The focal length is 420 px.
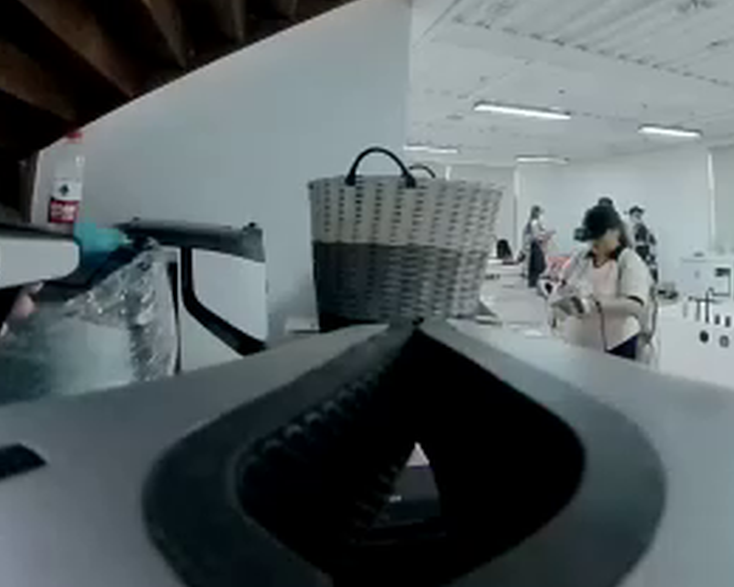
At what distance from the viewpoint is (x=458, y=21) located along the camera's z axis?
104.60 inches

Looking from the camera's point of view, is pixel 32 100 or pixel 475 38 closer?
pixel 32 100

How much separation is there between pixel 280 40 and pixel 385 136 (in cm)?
74.8

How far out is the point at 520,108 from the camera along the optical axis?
4004 millimetres

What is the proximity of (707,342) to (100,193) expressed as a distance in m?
4.31

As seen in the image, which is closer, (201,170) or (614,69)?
(201,170)

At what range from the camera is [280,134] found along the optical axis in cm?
199.4

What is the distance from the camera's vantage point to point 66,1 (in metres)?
0.97

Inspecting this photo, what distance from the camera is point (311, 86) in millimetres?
1965

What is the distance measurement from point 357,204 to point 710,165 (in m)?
5.94

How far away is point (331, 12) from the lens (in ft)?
6.16

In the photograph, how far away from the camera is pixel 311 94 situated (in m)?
1.98

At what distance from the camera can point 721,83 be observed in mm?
3033

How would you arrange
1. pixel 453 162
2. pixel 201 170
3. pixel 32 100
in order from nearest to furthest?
pixel 32 100
pixel 201 170
pixel 453 162

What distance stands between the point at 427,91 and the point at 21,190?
143.84 inches

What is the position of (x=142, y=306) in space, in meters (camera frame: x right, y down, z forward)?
(-0.414, 0.044, 0.796)

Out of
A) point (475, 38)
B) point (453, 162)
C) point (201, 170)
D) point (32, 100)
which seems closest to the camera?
point (32, 100)

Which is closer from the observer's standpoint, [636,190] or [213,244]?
[213,244]

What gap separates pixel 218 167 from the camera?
1958 mm

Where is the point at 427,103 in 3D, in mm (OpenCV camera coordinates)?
(626, -1959, 4123)

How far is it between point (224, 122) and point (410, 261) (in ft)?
4.93

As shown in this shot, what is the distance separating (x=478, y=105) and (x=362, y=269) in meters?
3.84

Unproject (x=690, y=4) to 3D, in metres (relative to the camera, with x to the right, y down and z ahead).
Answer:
(1.661, -1.319, 1.436)
